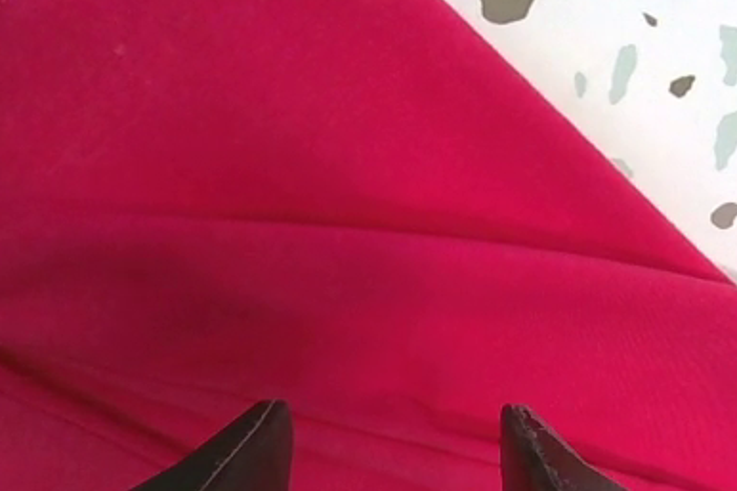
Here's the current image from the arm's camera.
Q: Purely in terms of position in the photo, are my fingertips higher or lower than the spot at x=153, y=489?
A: The fingertips are higher in the photo.
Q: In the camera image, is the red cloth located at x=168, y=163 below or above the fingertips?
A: The red cloth located at x=168, y=163 appears above the fingertips in the camera image.
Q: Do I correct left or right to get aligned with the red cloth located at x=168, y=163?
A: Confirmed: left.
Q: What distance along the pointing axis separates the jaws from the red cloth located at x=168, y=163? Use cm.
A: Approx. 5.1 centimeters.
